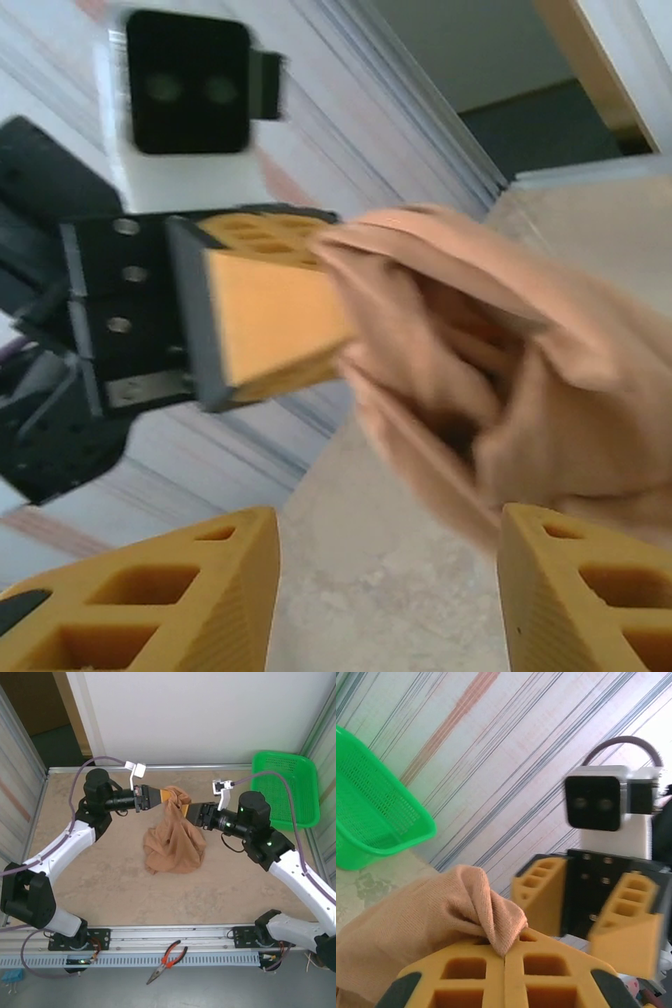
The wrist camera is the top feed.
The gripper must shift which way to line up with the bunched cloth located at x=543, y=406, left or right?
right
How far forward must the end effector still travel before its fingertips draw level with the bunched cloth located at x=543, y=406?
33 millimeters
